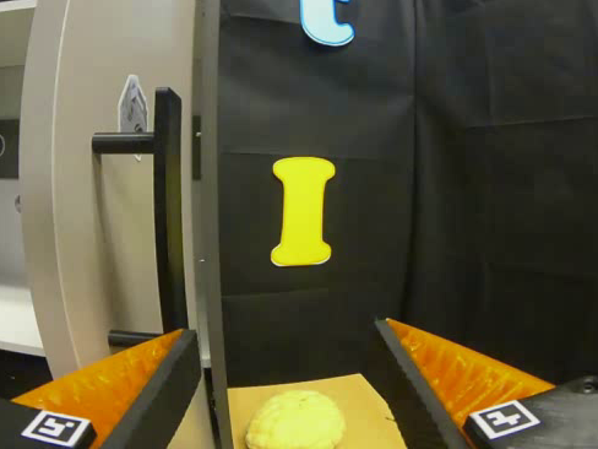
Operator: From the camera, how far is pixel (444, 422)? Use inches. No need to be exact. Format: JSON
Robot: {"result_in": 3}
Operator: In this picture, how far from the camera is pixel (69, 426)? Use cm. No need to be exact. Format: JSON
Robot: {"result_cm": 7}
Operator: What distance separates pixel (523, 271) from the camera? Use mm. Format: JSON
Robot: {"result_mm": 818}
